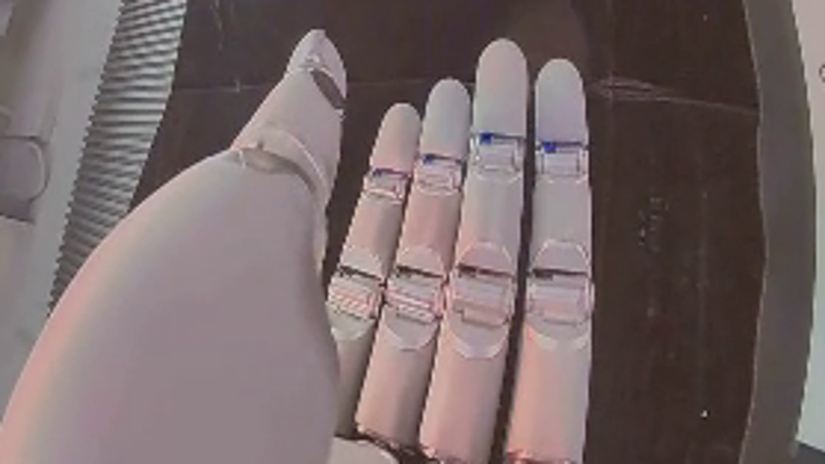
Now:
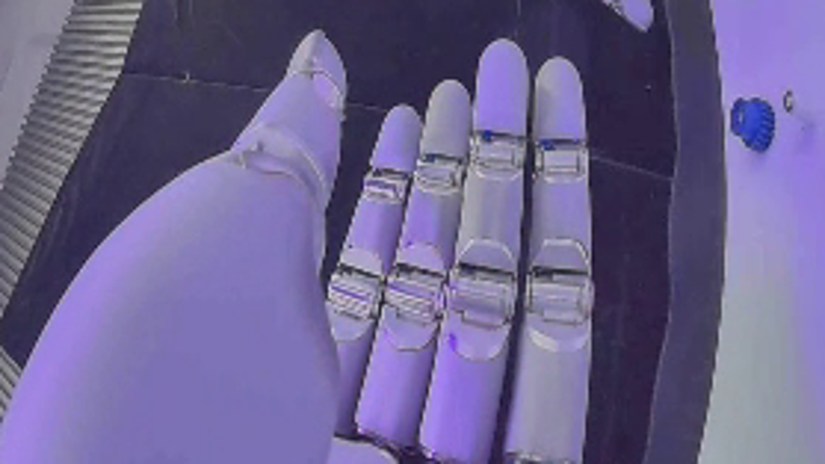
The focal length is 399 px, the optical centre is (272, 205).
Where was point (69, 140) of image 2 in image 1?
[129, 165]
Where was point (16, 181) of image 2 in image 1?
[80, 214]
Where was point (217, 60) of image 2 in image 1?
[269, 62]
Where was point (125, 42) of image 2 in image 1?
[172, 60]
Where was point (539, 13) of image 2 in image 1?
out of view
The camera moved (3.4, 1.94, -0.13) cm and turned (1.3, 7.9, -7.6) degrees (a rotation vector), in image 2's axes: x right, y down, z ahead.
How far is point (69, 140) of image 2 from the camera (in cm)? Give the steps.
In image 1: (129, 165)
Lens distortion: too large to triangulate
Depth ≈ 117.6 cm
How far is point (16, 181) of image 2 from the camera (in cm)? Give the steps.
In image 1: (80, 214)
Lens distortion: too large to triangulate
Depth ≈ 126.4 cm
